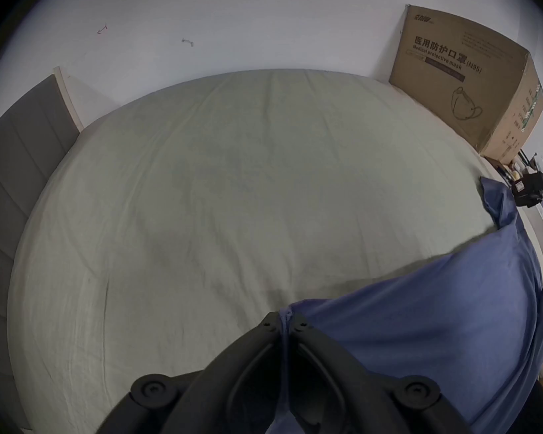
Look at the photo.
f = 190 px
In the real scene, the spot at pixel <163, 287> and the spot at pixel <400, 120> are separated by 0.554 meters, point to point.
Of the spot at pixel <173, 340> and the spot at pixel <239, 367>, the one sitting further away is the spot at pixel <173, 340>.
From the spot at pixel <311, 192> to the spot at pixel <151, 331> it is 0.209 meters.
